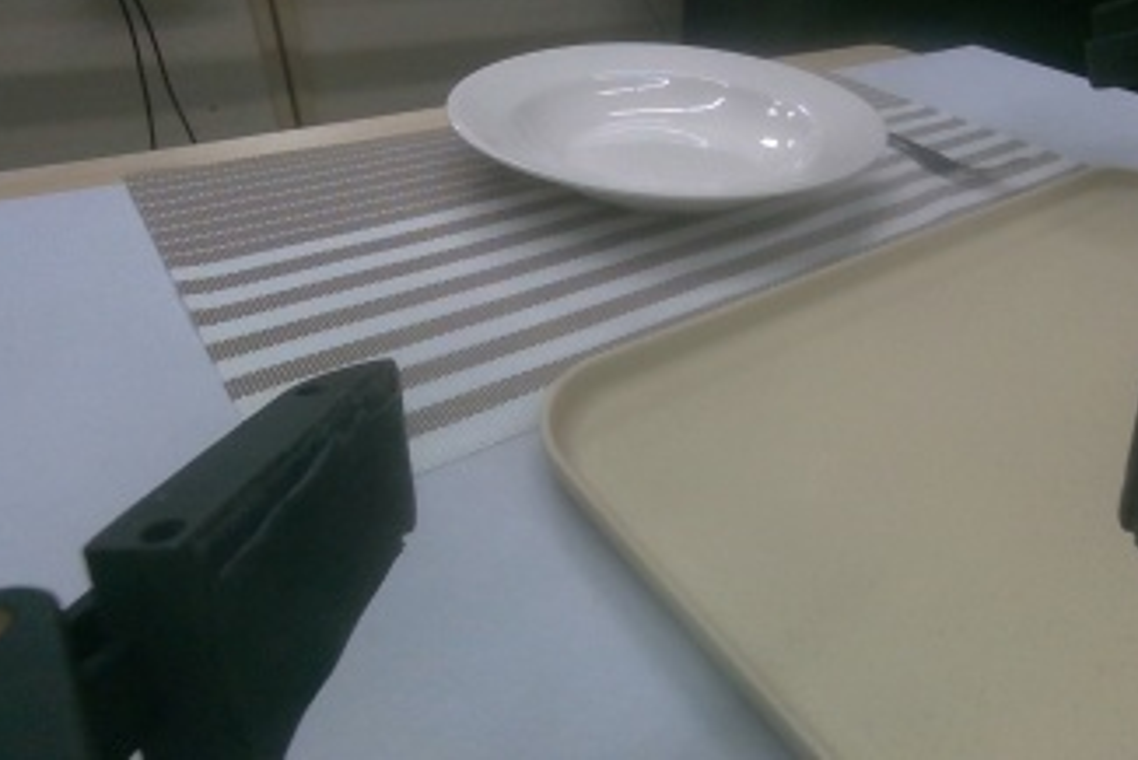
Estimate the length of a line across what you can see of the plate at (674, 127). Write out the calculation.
Real span ~ 20.2 cm
Opposite edges: (453, 126), (880, 126)
Apparent span = 880 - 453 = 427 px
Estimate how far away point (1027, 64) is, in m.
0.636
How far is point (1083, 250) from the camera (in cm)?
34.8
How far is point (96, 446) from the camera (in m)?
0.205
